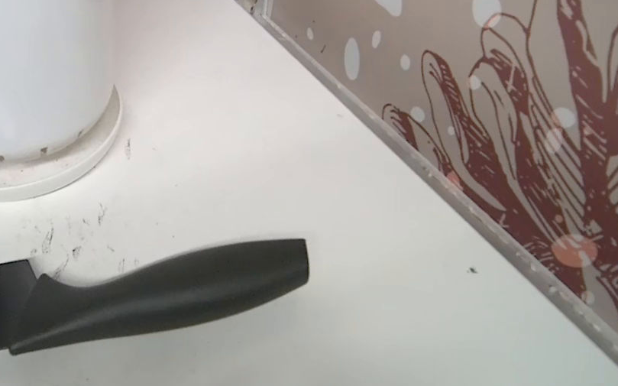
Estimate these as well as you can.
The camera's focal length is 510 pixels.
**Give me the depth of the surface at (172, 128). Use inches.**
12.0 in, roughly.

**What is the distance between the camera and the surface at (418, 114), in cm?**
It's roughly 39.3 cm from the lens.

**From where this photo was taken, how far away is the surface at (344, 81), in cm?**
Maybe 44.8 cm.

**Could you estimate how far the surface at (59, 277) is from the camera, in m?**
Around 0.215 m.

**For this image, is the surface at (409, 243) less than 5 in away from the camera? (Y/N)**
N

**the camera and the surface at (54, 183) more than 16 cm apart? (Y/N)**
Y

